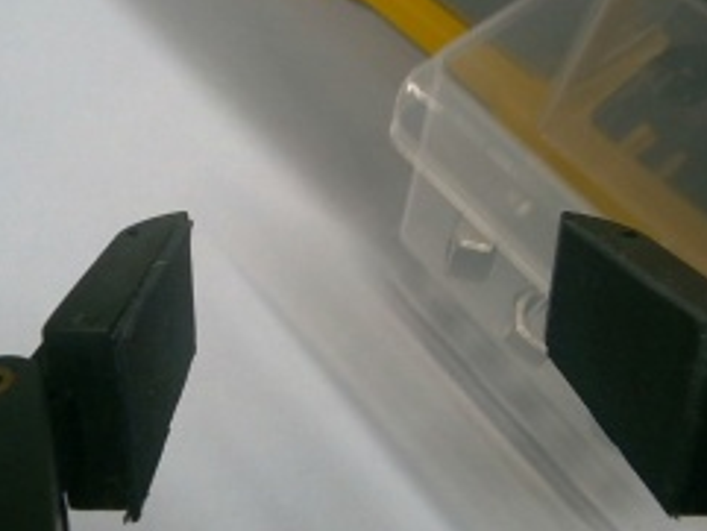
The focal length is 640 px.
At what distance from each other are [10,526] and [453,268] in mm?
192

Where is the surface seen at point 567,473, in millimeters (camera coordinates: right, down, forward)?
(66, 64, 205)

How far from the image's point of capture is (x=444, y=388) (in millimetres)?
213

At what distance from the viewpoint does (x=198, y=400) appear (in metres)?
0.205

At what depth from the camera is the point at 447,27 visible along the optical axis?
251 millimetres

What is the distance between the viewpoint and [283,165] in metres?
0.246

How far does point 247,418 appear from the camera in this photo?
0.204m

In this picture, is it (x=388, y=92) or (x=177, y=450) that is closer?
(x=177, y=450)

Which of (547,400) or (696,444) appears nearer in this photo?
(696,444)

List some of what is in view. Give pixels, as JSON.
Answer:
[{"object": "clear drawer", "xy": [632, 130]}]

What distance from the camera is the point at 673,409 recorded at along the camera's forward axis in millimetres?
77

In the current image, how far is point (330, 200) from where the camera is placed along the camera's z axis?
24.0cm

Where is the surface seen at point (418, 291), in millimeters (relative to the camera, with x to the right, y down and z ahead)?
(22, 9, 227)

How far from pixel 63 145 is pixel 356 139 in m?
0.116

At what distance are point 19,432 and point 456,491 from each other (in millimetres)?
163

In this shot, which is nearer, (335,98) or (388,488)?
(388,488)

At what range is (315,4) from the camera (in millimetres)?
285

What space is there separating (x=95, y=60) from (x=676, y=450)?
261 millimetres
